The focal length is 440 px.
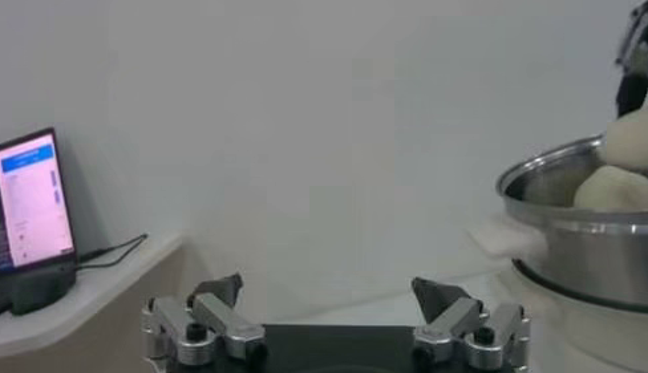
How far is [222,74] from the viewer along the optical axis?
2.401ft

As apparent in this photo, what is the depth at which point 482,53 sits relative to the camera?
0.678 m

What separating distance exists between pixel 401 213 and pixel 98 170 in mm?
555

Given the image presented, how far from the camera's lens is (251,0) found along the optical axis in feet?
2.299

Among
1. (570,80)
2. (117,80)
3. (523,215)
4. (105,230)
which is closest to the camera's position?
(523,215)

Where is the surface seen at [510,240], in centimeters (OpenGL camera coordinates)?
(14.7, -4.3, -34.9)

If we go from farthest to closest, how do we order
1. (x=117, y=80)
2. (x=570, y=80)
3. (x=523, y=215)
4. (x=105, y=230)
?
(x=105, y=230) → (x=117, y=80) → (x=570, y=80) → (x=523, y=215)

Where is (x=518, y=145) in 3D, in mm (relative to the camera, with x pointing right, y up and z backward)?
(310, 66, -702)

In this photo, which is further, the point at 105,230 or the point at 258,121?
the point at 105,230

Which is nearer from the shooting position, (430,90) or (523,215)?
(523,215)

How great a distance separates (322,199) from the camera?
2.491 ft

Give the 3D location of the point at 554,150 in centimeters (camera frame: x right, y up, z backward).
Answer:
(25.5, 4.0, -48.8)

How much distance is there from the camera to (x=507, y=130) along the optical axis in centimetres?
69.8

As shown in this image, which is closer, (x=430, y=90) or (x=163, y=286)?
(x=430, y=90)

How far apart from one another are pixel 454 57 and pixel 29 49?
2.428 feet

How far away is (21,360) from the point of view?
2.945 ft

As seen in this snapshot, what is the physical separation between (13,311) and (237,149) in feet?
1.294

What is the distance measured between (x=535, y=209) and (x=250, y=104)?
51.7cm

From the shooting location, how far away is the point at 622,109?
15.80 inches

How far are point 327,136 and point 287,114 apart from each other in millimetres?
76

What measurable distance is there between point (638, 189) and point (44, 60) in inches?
35.55

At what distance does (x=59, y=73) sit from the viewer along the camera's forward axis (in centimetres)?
76.3

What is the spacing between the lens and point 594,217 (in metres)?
0.295
